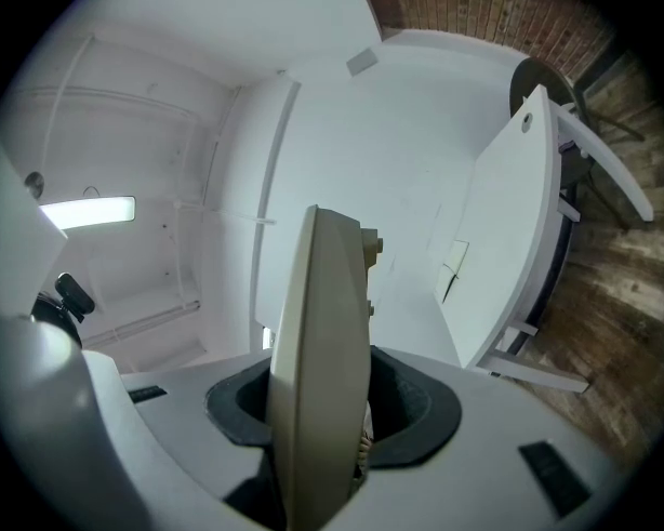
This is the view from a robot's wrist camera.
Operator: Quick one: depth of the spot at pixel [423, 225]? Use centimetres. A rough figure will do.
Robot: Approx. 84 centimetres.
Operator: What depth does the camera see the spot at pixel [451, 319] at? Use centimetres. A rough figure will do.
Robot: Approx. 51 centimetres.
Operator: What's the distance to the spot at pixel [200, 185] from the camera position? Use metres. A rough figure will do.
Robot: Approx. 1.57 metres.
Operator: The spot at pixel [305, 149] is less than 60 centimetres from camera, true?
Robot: No.
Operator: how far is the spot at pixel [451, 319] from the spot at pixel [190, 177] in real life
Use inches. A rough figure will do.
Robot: Approx. 103 inches.
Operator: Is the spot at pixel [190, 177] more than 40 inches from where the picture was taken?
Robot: Yes.
